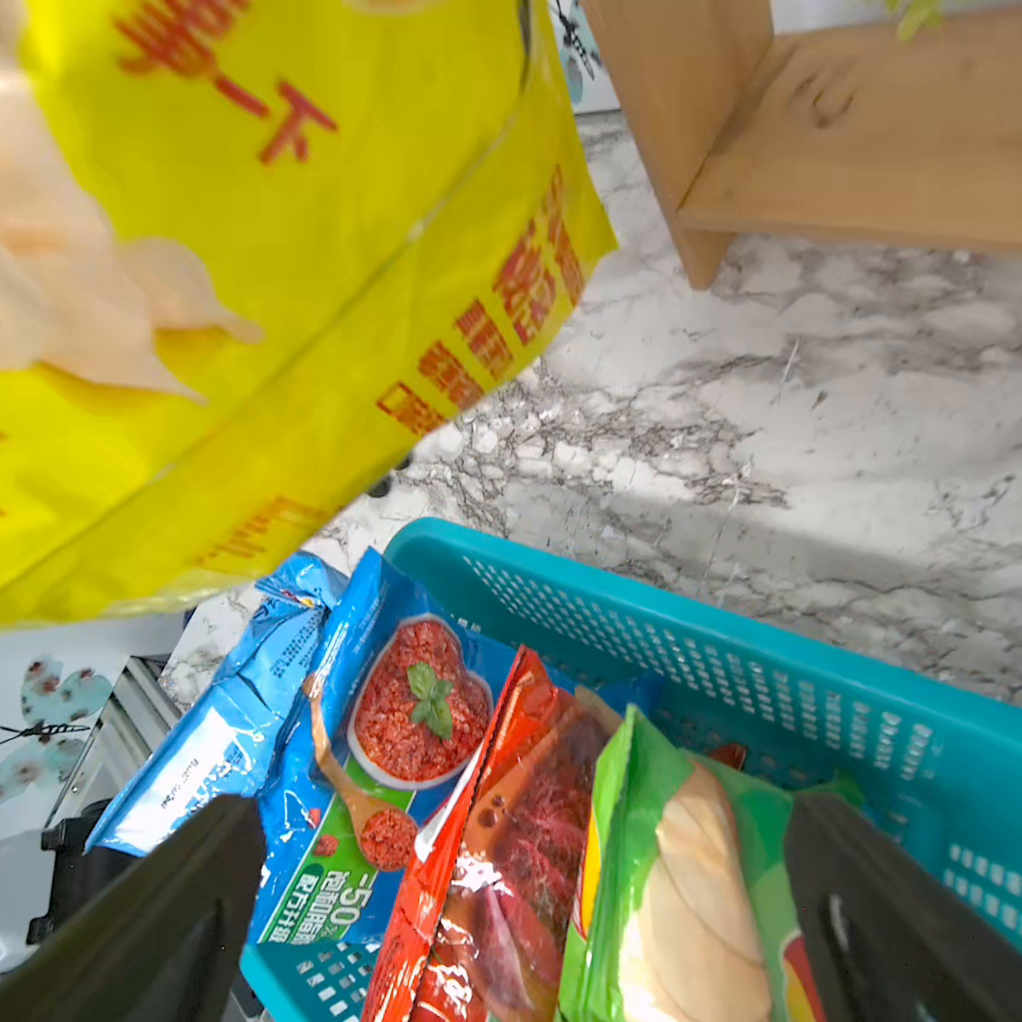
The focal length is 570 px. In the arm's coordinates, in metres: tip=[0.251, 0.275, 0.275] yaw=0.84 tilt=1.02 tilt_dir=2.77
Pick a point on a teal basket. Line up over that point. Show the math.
Teal basket: at (990, 796)
Where the gripper would land: (657, 825)
Error right in the image ≈ 0.093 m
Error up in the image ≈ 0.009 m
Image right, in the arm's axes = (cos(yaw), sin(yaw)) = (cos(0.84), sin(0.84)) = (0.667, 0.745)
Image up, in the arm's axes = (-sin(yaw), cos(yaw)) = (-0.745, 0.667)
Move = error right · image right + error up · image up = 0.093 · (0.667, 0.745) + 0.009 · (-0.745, 0.667) = (0.055, 0.075) m
Target = tip + move = (0.251, 0.275) + (0.055, 0.075) = (0.306, 0.350) m
Length of the move = √(0.055² + 0.075²) = 0.093 m
Lined up already (within 0.02 m)? 0.093 ≥ 0.02, so no
